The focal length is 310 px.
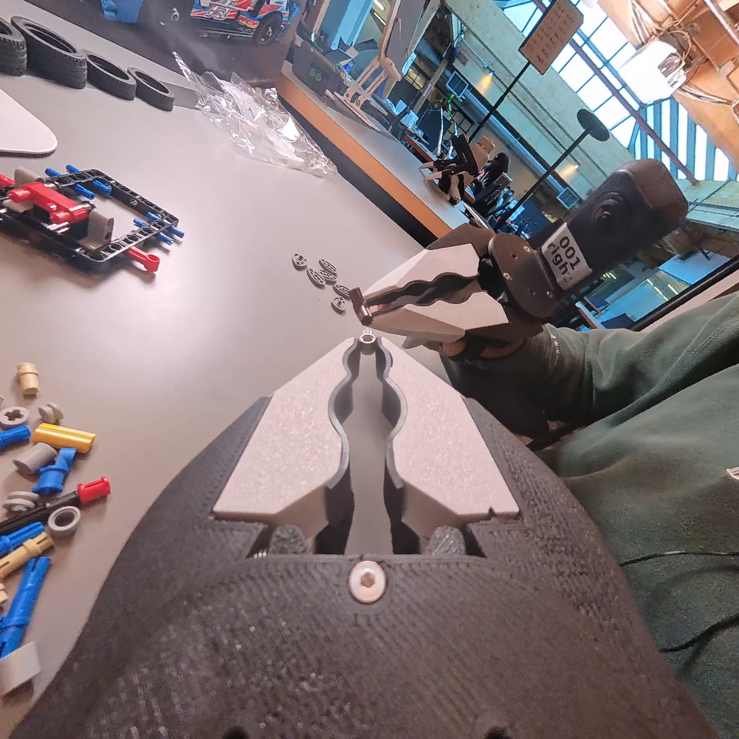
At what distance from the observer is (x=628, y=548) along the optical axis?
8.11 inches

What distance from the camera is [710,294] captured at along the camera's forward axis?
660 mm

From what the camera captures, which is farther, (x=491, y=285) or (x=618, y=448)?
(x=618, y=448)

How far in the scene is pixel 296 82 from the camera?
0.631 metres

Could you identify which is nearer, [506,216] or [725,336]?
[725,336]

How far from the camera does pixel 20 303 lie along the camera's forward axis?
0.139 m

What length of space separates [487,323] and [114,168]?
0.978ft

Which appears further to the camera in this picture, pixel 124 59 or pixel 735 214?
pixel 735 214

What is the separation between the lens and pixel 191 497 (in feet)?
0.219

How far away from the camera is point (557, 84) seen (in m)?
4.475

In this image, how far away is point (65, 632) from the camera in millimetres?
92

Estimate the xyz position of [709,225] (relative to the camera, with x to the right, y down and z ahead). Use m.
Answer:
(5.077, -2.150, 4.624)

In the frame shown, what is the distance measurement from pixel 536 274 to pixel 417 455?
0.709ft

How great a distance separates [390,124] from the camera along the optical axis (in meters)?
4.582

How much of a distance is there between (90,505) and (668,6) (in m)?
5.865

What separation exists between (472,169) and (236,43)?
2.581ft

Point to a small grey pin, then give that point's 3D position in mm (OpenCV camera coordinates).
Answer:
(366, 340), at (-1, -14, 144)

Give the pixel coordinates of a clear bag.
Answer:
(256,124)

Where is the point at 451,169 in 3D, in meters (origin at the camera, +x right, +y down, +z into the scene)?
(0.261, -0.638, 0.988)
